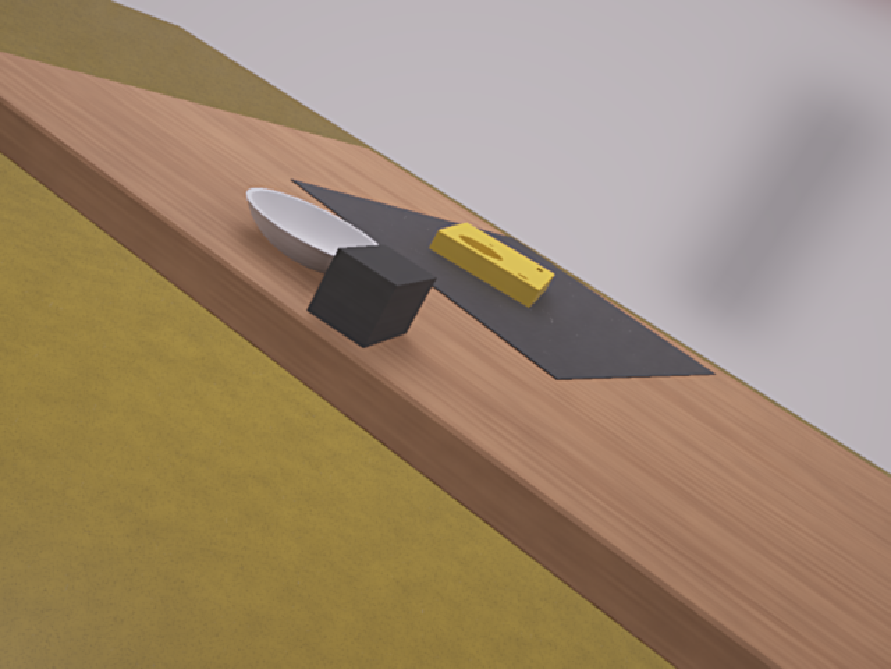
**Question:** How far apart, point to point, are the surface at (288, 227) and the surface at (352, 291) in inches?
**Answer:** 5.2 in

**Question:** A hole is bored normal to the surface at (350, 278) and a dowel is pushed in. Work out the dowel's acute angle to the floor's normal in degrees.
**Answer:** 90°

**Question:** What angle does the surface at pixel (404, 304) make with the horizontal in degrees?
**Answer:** 90°

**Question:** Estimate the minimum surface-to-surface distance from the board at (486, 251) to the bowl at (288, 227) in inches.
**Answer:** 6.2 in

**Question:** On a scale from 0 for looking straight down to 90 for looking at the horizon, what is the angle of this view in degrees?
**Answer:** 74°

